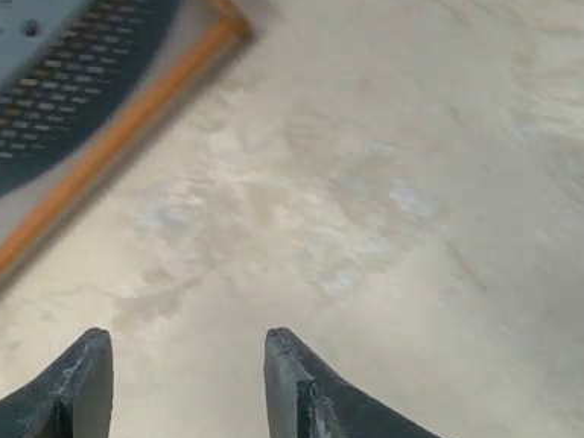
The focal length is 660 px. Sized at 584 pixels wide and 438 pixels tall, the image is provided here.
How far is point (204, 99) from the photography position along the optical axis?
1.651 ft

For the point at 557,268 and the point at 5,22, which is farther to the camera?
the point at 557,268

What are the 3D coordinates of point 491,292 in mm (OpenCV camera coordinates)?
(91, 35, 322)

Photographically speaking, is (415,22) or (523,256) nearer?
(523,256)

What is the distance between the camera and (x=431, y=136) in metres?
0.39

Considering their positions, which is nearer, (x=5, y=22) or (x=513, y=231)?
(x=5, y=22)

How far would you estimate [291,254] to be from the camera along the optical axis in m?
0.39

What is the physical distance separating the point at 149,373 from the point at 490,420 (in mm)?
202

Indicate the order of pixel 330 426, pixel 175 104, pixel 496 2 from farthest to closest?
pixel 175 104 → pixel 496 2 → pixel 330 426

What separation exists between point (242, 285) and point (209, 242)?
0.152 ft

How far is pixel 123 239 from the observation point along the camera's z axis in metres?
0.47

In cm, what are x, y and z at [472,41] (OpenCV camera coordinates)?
(10.0, -10.0, 40.4)

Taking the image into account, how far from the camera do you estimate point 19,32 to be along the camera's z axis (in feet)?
0.42

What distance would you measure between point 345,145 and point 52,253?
252mm

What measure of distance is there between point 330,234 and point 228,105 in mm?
154

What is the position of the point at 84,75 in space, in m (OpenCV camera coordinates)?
(-0.057, -0.039, 0.178)

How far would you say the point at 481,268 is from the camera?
331 mm

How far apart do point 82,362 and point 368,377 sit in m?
0.23

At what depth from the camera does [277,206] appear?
1.363ft

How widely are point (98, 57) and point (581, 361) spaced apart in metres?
0.23

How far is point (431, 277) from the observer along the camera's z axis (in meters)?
0.34

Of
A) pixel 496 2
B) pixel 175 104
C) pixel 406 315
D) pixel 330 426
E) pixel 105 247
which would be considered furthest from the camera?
pixel 175 104

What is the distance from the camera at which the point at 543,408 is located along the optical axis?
28.6cm
